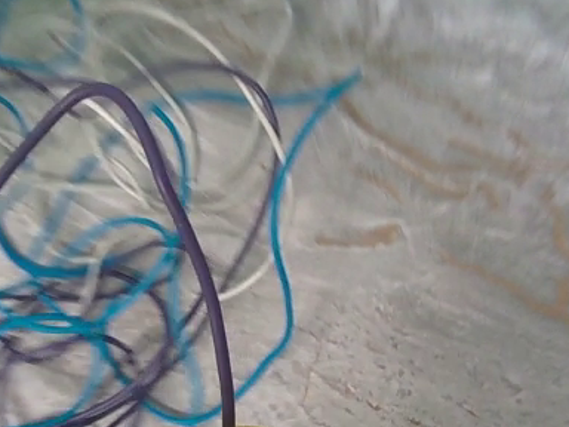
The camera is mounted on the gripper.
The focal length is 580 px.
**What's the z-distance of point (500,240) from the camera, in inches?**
6.2

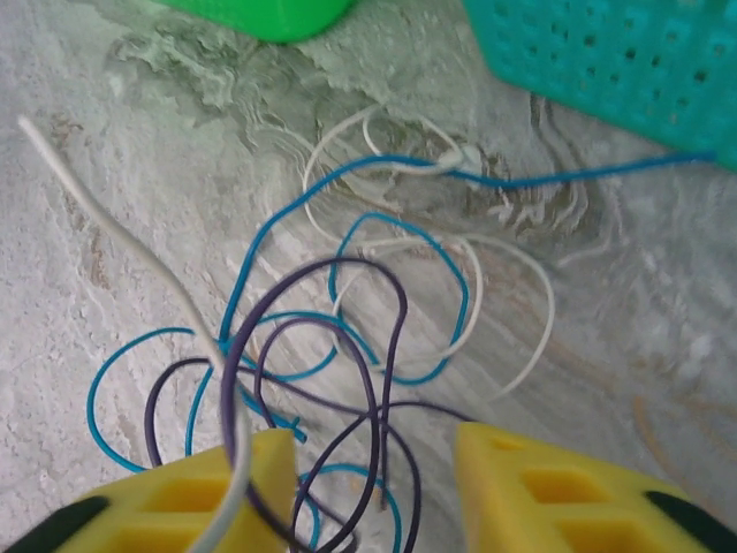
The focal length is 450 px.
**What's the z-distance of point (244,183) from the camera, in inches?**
8.0

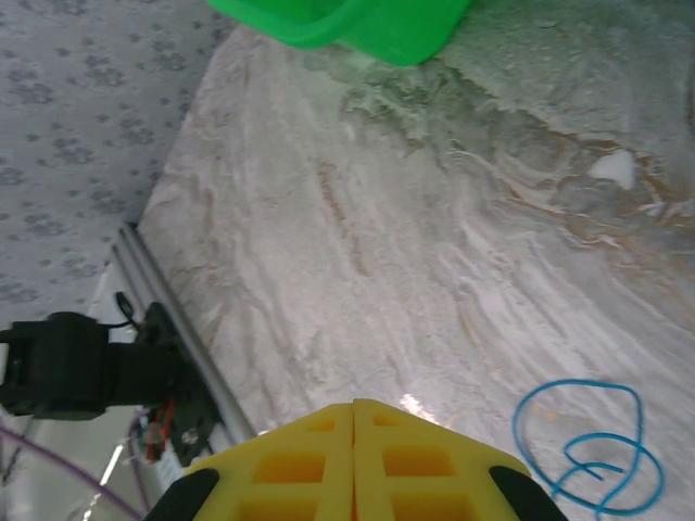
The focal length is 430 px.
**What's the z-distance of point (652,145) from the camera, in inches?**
7.9

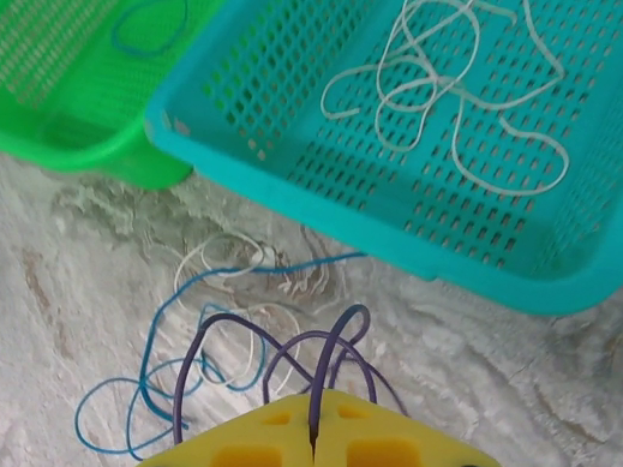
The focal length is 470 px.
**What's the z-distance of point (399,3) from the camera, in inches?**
15.8

